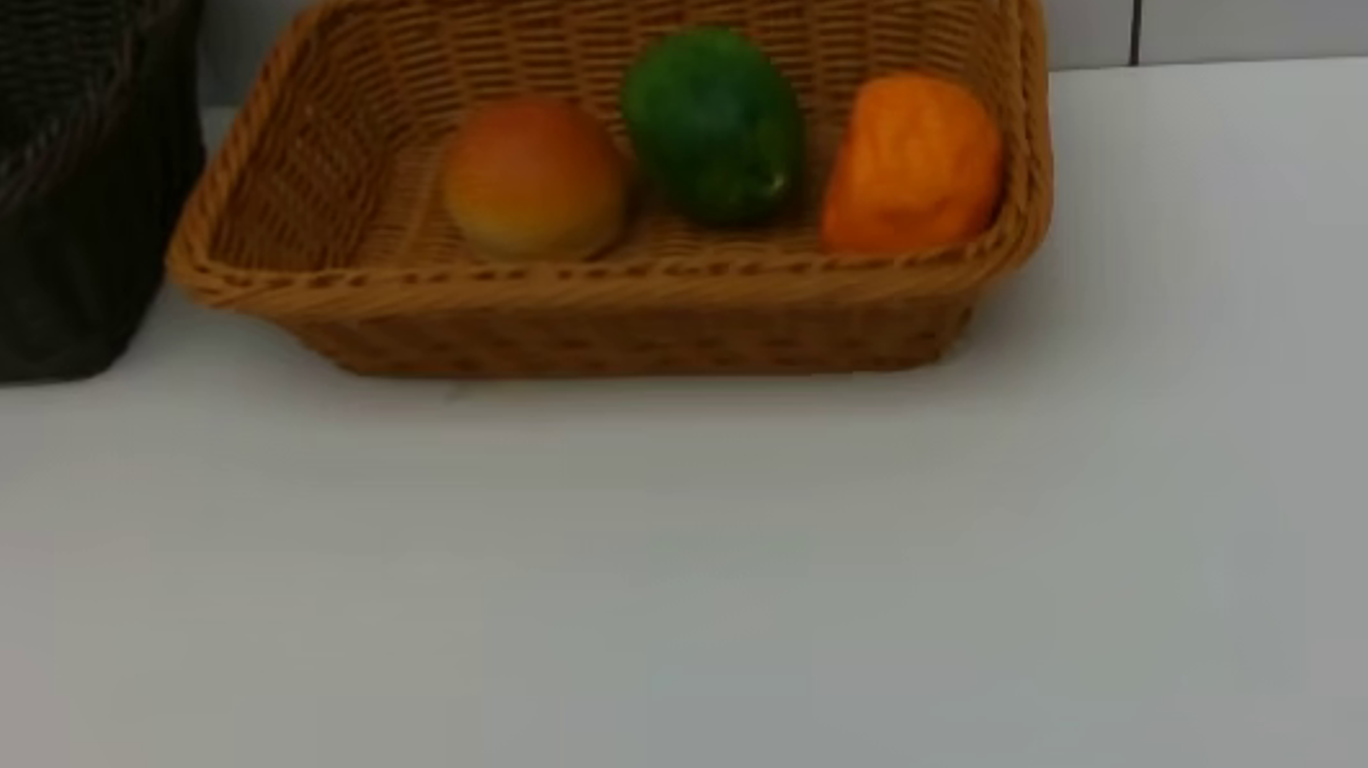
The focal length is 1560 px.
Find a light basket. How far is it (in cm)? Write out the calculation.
Location: (635, 323)
Endpoints: (191, 200), (1053, 156)
Span in pixels = sqrt((1053 - 191)^2 + (200 - 156)^2) = 863 px
Actual span: about 30.3 cm
Depth = focal length * actual span / span in pixels = 1560 * 30.3 / 863 = 54.8 cm
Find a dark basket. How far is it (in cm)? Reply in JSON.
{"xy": [78, 153], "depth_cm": 54.9}
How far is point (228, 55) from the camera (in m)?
0.714
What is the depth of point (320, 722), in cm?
48.7
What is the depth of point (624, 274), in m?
0.529
